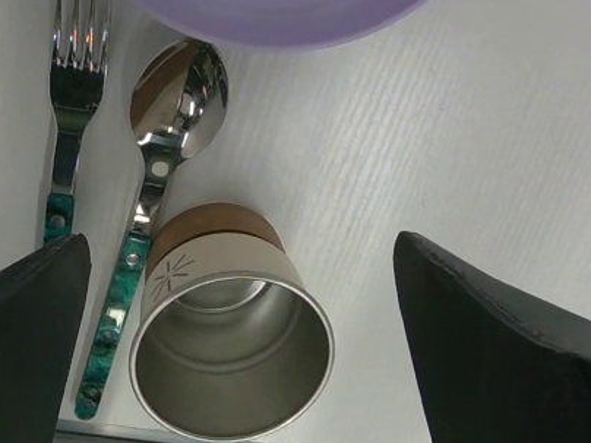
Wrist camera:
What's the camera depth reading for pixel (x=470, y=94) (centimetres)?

28.1 centimetres

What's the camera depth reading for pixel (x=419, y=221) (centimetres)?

30.6 centimetres

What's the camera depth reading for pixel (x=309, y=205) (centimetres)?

28.9 centimetres

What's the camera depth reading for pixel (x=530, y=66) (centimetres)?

28.1 centimetres

